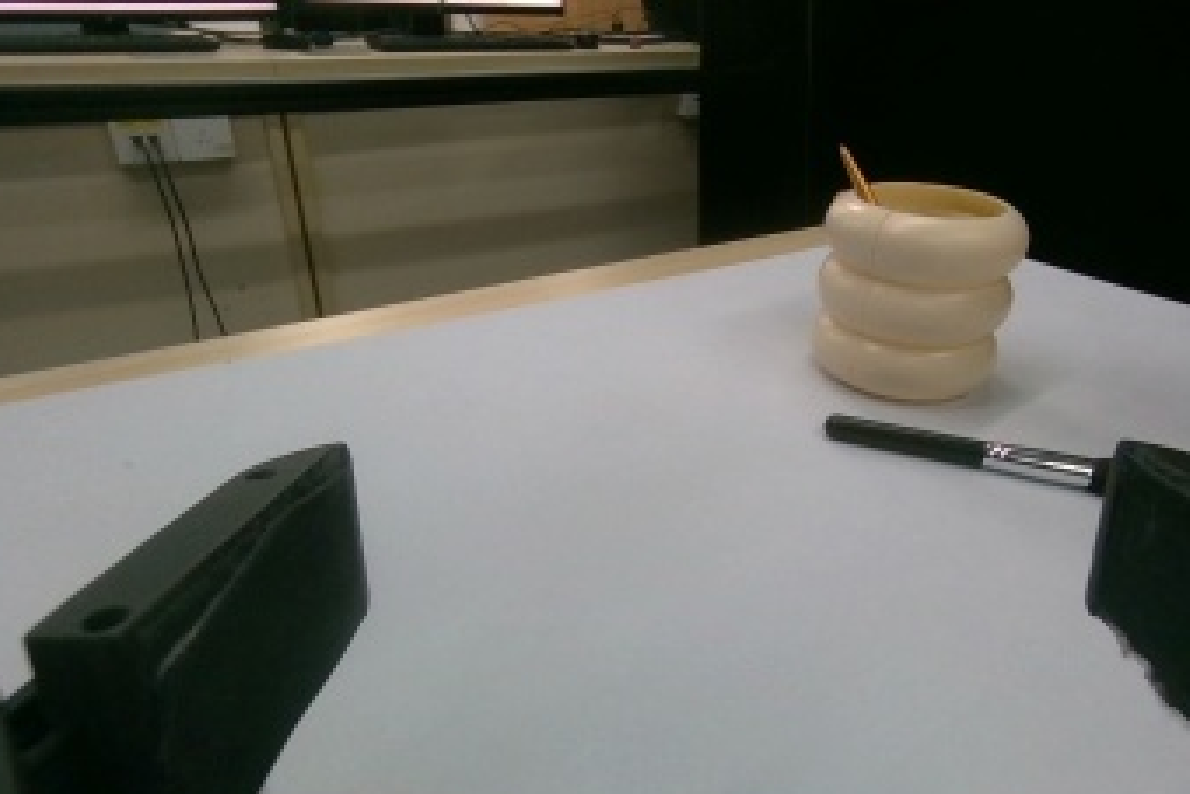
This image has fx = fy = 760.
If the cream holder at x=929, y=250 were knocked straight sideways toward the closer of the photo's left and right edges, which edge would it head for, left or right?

right

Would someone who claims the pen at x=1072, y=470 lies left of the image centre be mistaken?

yes

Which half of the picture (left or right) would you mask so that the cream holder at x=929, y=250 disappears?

right

